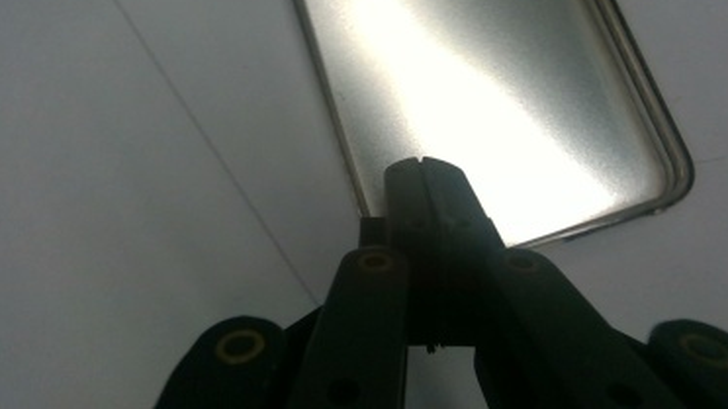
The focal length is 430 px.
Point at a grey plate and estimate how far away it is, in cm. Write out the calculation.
Pixel: (484, 73)
Endpoints: (336, 116), (624, 26)
Span in the image = √((624 - 336)² + (116 - 26)²) = 302 px
True span ≈ 8.1 cm
Distance = focal length × true span / span in the image = 430 × 8.1 / 302 = 11.5 cm
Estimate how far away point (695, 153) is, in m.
0.106
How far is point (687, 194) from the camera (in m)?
0.104
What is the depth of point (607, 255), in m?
0.104
